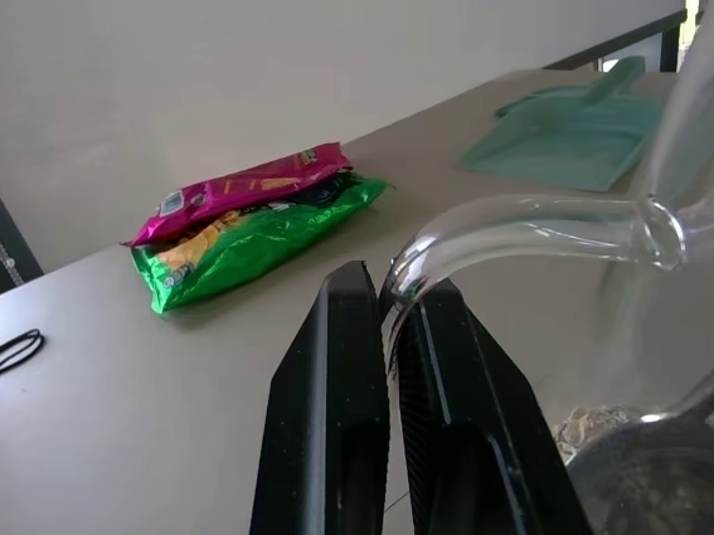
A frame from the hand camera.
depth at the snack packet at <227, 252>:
0.36 m
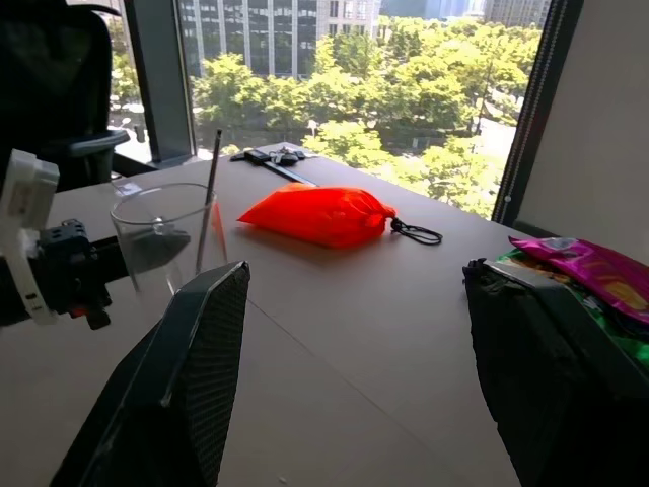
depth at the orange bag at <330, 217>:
0.51 m
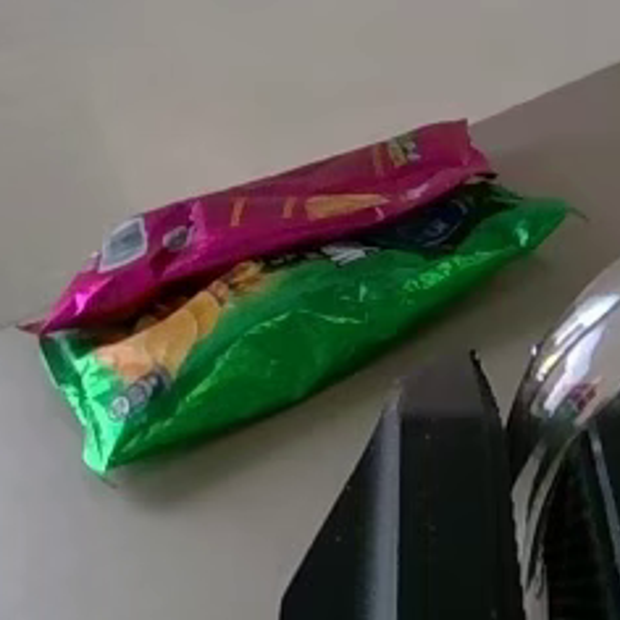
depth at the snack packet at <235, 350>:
0.37 m
